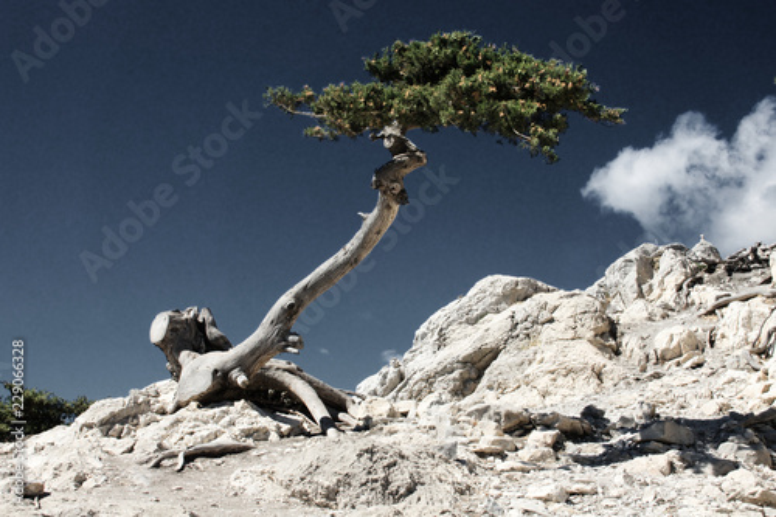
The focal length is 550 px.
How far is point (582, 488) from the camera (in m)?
6.723
